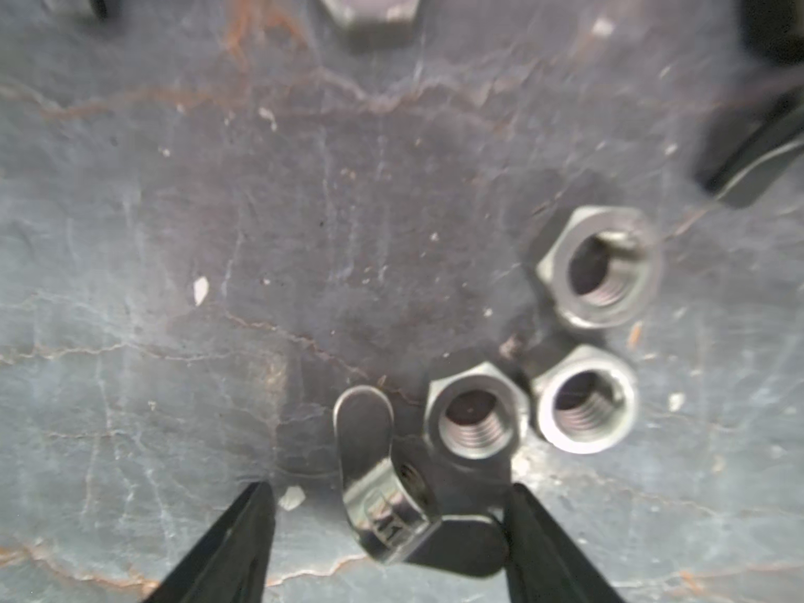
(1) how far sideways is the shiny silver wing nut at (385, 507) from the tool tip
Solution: Right 0.001 metres
